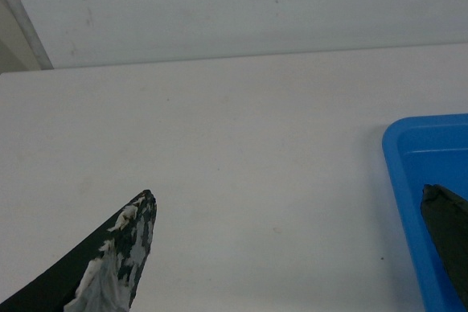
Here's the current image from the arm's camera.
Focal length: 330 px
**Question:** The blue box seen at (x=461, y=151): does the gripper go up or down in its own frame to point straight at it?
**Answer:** Down

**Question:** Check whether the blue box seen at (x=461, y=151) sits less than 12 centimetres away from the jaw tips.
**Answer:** No

